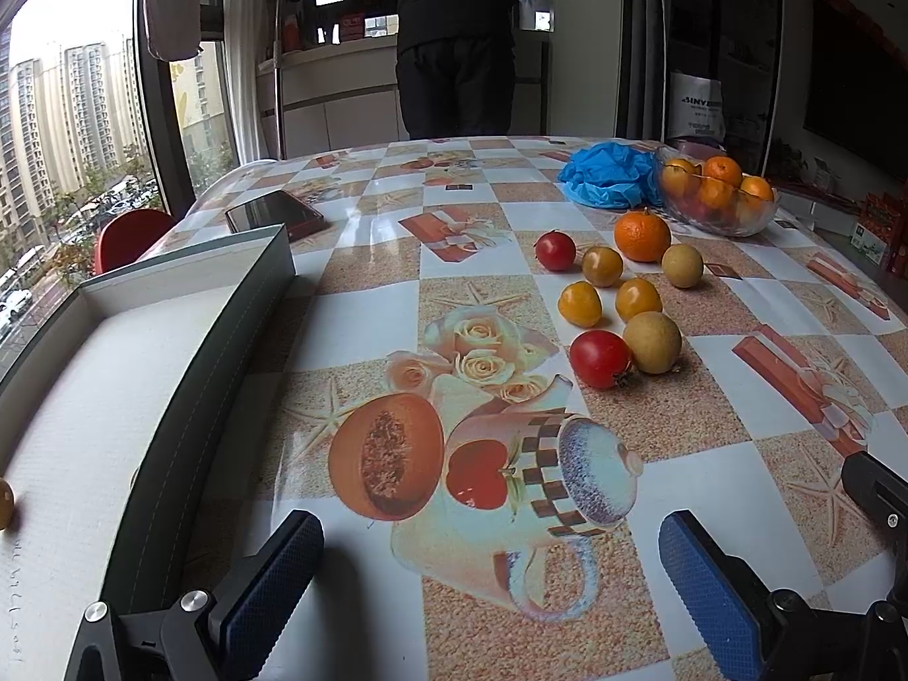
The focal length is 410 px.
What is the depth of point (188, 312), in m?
0.203
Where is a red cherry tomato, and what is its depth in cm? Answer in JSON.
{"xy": [601, 358], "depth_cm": 14.5}
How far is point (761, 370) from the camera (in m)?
0.166
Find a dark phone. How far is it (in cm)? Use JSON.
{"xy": [278, 206], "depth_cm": 32.3}
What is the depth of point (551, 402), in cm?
15.3
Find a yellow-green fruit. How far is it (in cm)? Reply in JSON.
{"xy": [652, 334], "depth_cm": 14.9}
